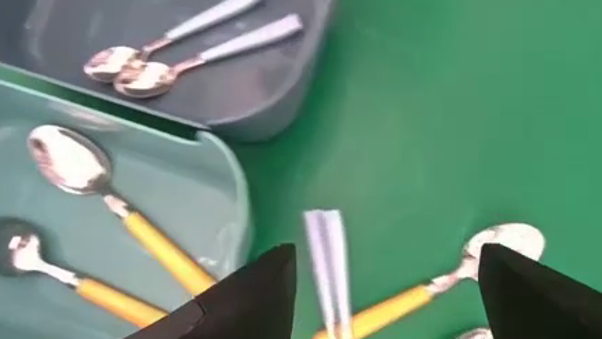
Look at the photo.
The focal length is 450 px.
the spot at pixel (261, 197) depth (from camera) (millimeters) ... 362
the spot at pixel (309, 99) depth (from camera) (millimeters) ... 375
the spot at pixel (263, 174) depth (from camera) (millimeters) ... 366
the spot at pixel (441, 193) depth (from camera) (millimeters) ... 349
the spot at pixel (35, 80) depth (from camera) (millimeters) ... 325
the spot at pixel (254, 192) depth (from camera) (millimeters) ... 364
